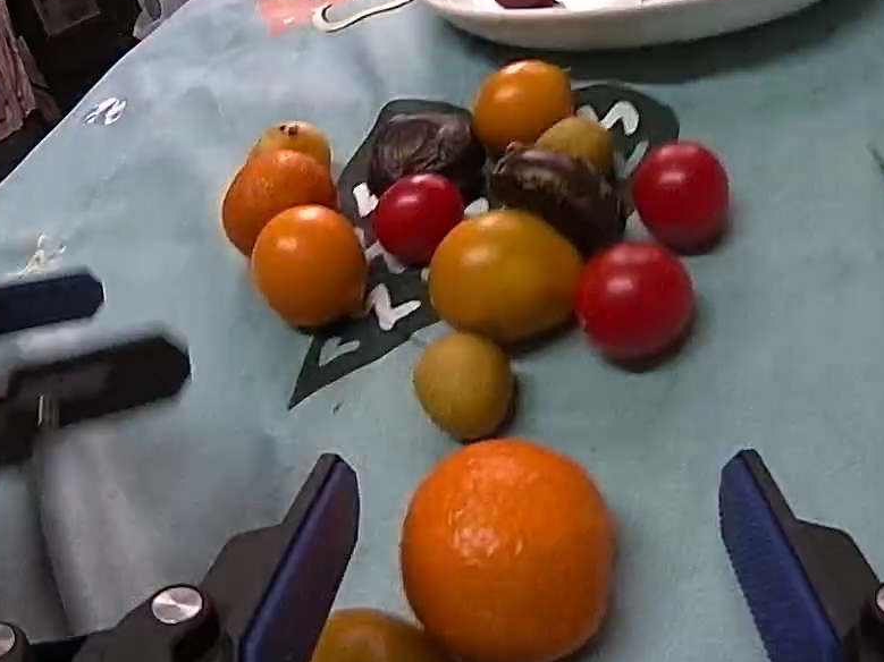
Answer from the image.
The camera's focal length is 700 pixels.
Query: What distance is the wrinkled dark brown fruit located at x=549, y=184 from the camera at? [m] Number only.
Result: 0.186
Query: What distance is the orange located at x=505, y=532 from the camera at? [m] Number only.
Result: 0.114
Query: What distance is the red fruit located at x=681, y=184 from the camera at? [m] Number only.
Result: 0.191
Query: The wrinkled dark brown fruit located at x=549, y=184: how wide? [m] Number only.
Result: 0.019
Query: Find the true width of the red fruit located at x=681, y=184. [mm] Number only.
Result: 27
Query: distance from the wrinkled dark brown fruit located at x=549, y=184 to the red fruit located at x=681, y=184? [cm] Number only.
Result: 3.7
